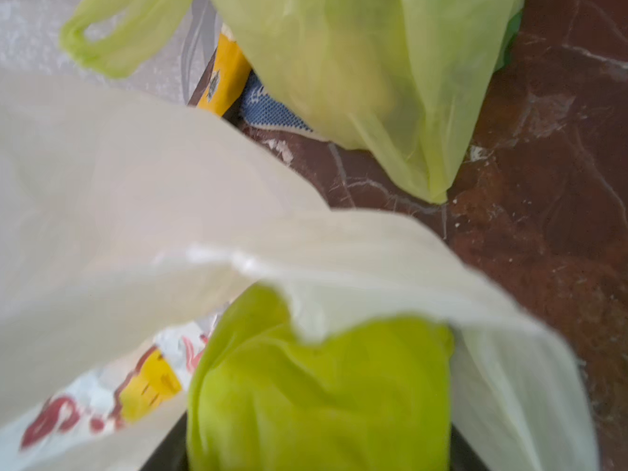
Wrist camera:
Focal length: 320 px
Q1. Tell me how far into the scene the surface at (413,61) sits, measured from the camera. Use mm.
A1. 153 mm or so.

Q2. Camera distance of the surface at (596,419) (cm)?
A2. I'd say 16.9 cm.

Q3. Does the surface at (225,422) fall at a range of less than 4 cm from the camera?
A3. no

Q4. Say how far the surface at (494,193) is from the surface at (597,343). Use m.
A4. The distance is about 0.092 m.

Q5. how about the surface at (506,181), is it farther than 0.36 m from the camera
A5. no

